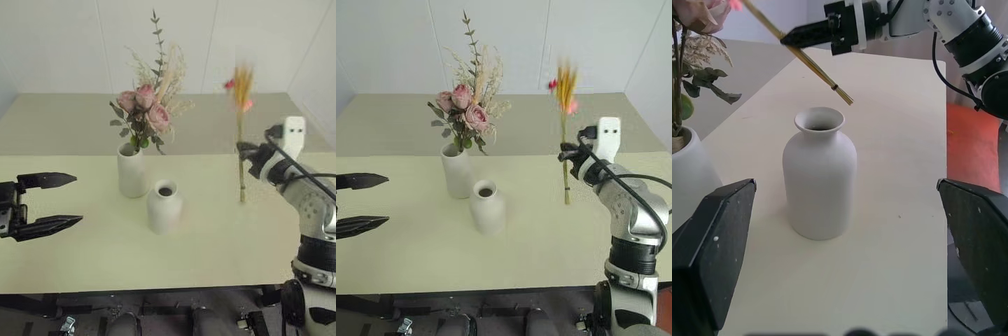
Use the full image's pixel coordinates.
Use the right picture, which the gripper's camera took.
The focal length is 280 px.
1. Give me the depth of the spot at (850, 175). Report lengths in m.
0.274 m.
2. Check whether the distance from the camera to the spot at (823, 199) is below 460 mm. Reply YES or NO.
YES.
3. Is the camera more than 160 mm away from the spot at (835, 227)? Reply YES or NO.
YES.
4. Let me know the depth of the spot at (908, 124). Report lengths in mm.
504 mm.
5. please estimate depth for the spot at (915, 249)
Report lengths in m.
0.307 m.
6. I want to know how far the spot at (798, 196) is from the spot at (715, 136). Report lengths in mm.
260 mm.
